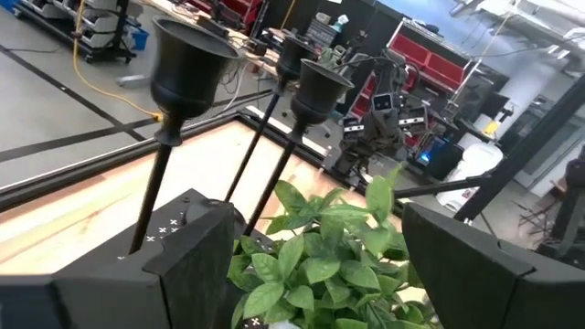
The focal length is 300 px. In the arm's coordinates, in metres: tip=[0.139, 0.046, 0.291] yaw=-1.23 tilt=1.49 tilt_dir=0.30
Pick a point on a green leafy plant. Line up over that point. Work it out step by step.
Green leafy plant: pixel (311, 256)
Going straight down, the gripper lands: below the image
Offset right in the image ≈ 0.023 m
Offset up in the image ≈ 0.040 m
Image right, in the arm's axes = (cos(yaw), sin(yaw)) = (cos(-1.23), sin(-1.23)) = (0.334, -0.942)
Image up, in the arm's axes = (-sin(yaw), cos(yaw)) = (0.942, 0.334)
Move = offset right · image right + offset up · image up = 0.023 · (0.334, -0.942) + 0.040 · (0.942, 0.334) = (0.045, -0.008) m
Target = tip + move = (0.139, 0.046) + (0.045, -0.008) = (0.184, 0.038) m
Length of the move = √(0.045² + (-0.008)²) = 0.046 m
Lined up to begin with (within 0.02 m)? 0.046 ≥ 0.02, so no
